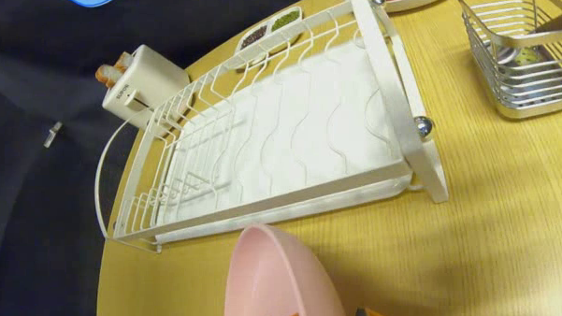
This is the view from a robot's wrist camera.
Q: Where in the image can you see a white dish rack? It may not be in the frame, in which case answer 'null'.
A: (287, 132)
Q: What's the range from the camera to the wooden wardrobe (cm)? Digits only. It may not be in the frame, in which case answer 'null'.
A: null
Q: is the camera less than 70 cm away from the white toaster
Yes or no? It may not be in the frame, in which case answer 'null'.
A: Yes
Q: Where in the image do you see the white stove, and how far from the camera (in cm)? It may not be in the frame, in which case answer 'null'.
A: null
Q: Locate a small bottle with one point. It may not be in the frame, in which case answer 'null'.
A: null
